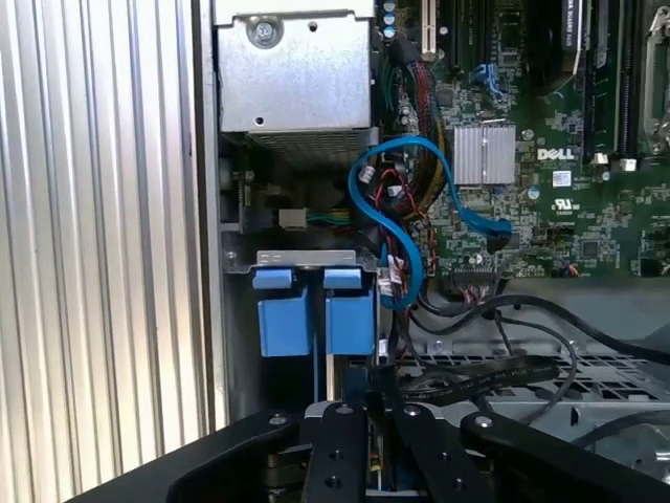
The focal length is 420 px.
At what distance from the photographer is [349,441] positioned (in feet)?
0.301

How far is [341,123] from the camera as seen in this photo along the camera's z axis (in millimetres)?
170

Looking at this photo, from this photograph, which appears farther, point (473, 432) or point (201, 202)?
point (201, 202)

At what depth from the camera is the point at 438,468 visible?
8.0 centimetres

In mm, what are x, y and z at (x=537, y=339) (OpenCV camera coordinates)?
(161, 65, 327)

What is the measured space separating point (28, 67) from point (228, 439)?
0.392 m

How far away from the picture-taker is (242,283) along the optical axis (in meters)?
0.198

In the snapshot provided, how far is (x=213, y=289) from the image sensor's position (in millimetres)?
176

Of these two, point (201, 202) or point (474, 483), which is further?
point (201, 202)

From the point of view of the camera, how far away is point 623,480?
7.6 cm

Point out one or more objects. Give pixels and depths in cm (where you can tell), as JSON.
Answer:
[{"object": "green motherboard", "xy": [544, 178], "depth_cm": 30.7}, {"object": "light blue data cable", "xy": [416, 264]}]

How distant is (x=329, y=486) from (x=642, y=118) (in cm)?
34.6

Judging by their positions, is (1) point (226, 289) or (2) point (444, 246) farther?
(2) point (444, 246)

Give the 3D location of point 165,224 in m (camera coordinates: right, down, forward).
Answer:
(-0.142, -0.027, 0.348)

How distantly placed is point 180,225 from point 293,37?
0.221 metres

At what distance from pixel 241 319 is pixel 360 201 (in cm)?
8.4

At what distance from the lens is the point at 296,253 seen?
186 millimetres

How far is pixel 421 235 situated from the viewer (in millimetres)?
313
